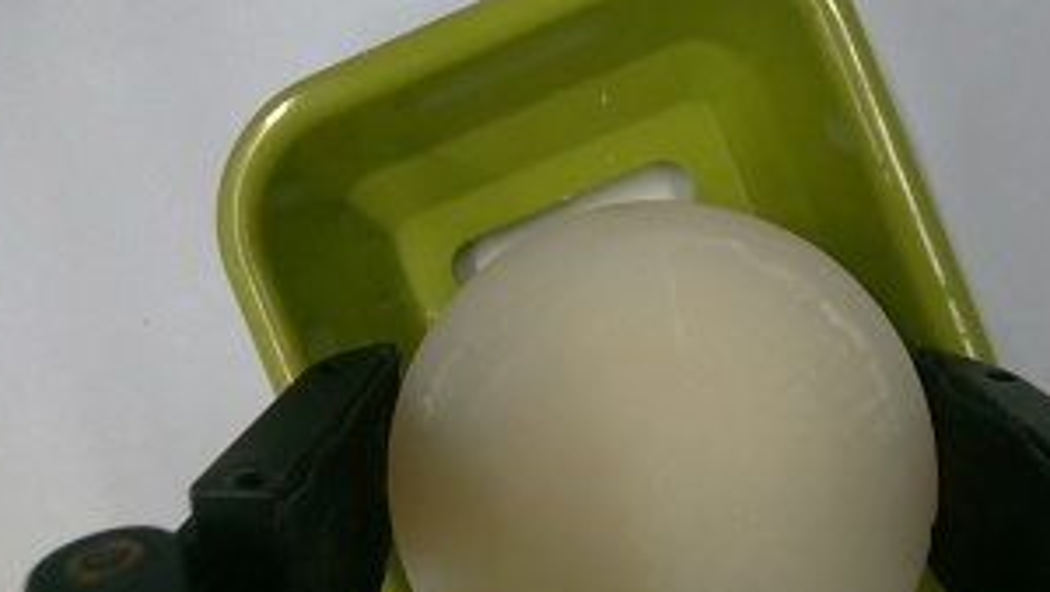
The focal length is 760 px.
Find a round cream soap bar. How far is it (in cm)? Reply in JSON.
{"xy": [663, 485], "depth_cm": 7.6}
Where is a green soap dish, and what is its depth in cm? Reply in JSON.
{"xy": [673, 54], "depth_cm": 11.9}
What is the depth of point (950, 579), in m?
0.085
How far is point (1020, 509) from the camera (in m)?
0.074
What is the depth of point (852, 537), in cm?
7.7
